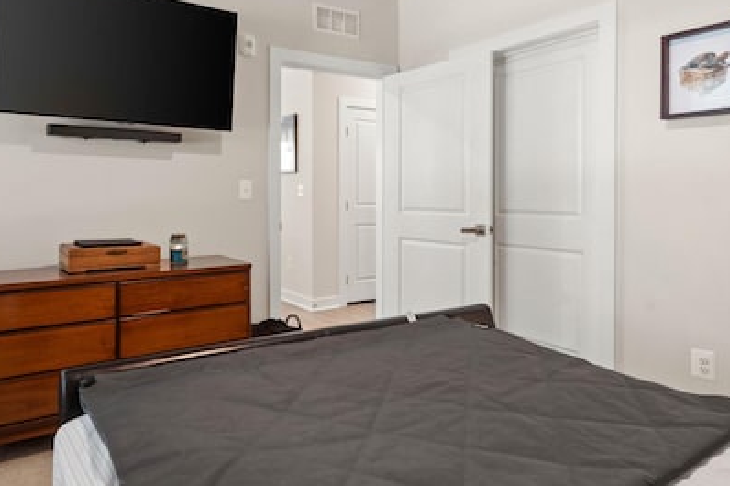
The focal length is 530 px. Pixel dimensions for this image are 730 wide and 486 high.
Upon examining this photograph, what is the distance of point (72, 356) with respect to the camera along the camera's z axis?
88.2 inches

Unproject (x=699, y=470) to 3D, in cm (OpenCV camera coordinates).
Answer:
(57, 39, 104)

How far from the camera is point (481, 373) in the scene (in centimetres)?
139

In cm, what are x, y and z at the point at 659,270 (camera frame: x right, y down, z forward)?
(136, 11, 271)

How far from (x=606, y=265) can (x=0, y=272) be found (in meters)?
2.98

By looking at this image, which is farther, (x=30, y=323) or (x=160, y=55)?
(x=160, y=55)

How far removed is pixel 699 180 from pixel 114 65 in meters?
2.81

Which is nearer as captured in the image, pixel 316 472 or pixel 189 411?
pixel 316 472

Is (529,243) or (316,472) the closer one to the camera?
(316,472)

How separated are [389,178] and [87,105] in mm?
2132

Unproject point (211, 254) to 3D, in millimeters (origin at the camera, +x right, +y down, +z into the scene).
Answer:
(-947, 61, 3170)

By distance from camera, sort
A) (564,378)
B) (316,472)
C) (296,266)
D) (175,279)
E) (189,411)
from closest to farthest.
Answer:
(316,472)
(189,411)
(564,378)
(175,279)
(296,266)

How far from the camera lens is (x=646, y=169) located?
8.89 feet

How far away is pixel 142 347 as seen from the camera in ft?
8.01

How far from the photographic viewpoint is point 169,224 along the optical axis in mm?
2988

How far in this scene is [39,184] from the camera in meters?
2.53

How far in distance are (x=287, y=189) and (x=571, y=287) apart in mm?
3075

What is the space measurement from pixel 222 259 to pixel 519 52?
2216 millimetres

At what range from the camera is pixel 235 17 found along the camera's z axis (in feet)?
9.38

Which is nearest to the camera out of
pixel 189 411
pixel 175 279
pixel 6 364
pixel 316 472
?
pixel 316 472

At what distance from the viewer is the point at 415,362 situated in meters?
1.44

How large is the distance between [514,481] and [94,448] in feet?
2.51

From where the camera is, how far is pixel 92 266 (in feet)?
7.62
